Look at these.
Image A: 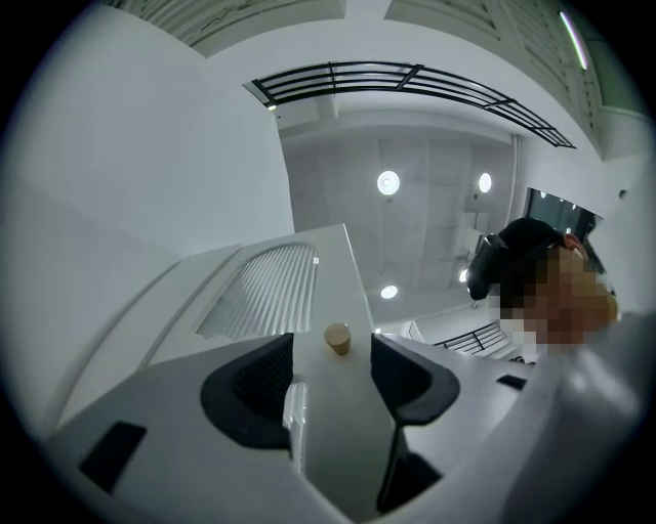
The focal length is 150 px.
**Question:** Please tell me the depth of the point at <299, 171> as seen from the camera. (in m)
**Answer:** From the viewpoint of this photo, the point at <299, 171> is 3.97 m away.

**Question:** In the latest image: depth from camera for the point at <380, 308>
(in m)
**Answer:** The point at <380, 308> lies at roughly 5.96 m from the camera.

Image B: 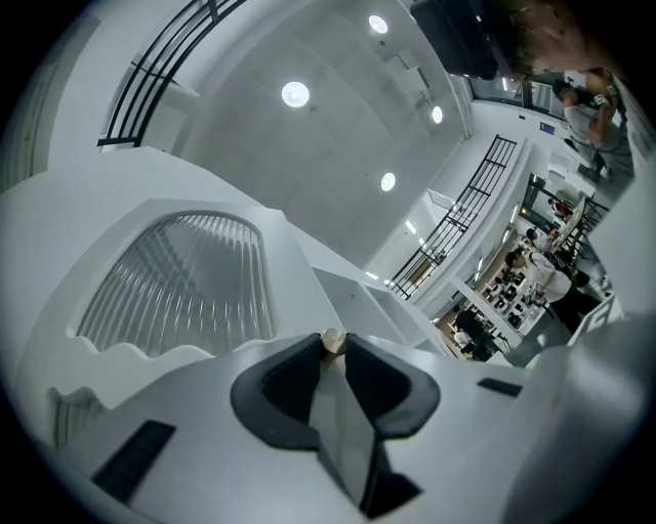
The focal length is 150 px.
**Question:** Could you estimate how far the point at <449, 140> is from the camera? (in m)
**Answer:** The point at <449, 140> is at a depth of 4.27 m.

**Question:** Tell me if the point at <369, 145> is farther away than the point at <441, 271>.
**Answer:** Yes

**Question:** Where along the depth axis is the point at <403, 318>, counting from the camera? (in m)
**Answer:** The point at <403, 318> lies at roughly 0.71 m from the camera.

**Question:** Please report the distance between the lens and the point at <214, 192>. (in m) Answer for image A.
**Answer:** Looking through the camera, the point at <214, 192> is about 0.60 m away.

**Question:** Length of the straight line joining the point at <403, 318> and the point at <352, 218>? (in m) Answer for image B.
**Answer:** The point at <403, 318> and the point at <352, 218> are 5.32 m apart.

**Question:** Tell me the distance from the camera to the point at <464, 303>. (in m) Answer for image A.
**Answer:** The picture puts the point at <464, 303> at a depth of 5.36 m.

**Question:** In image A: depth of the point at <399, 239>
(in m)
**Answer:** In camera coordinates, the point at <399, 239> has a depth of 4.92 m.

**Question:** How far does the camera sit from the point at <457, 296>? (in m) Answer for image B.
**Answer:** The point at <457, 296> appears at a camera distance of 6.72 m.

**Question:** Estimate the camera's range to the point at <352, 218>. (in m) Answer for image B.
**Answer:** In camera coordinates, the point at <352, 218> has a depth of 5.67 m.

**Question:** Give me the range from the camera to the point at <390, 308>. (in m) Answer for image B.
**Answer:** From the look of it, the point at <390, 308> is 0.78 m from the camera.

